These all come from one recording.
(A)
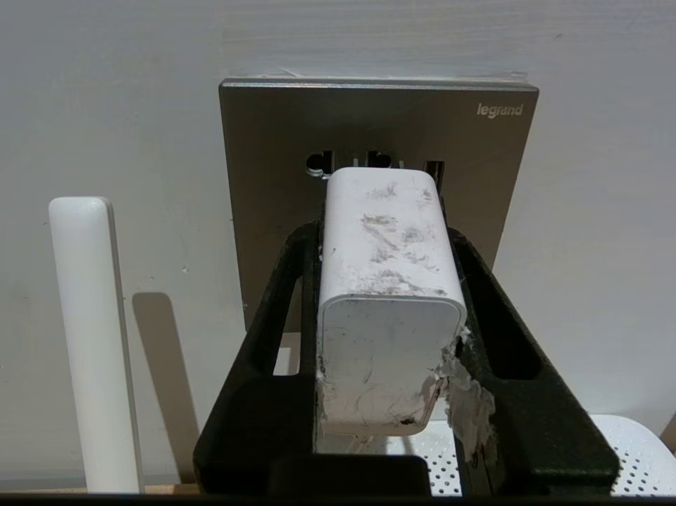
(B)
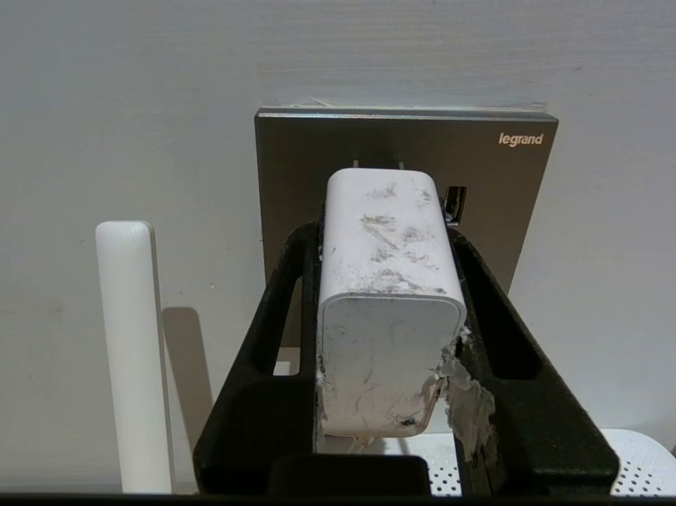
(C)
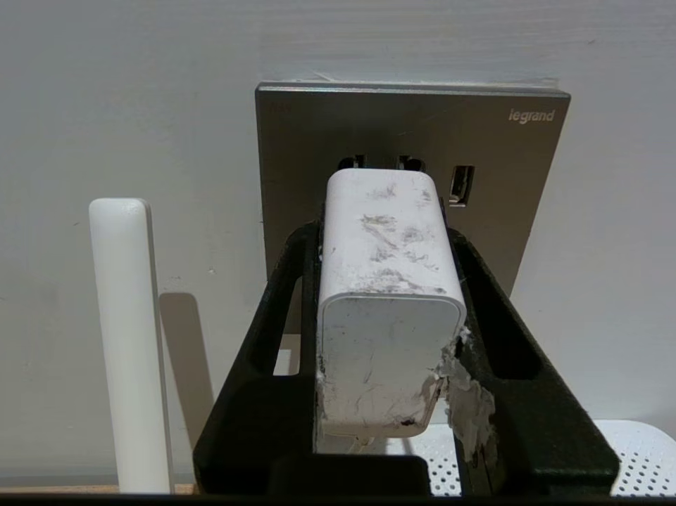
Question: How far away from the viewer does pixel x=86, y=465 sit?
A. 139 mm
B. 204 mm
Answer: B.

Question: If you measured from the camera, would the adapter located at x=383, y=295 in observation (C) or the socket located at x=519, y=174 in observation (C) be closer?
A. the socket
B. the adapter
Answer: B.

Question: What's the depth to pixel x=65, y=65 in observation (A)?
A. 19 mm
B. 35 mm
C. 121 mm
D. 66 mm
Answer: C.

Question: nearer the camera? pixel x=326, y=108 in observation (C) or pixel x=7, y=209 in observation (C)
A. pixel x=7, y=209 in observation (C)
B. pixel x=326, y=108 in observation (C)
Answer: B.

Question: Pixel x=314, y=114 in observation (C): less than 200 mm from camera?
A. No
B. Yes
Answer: B.

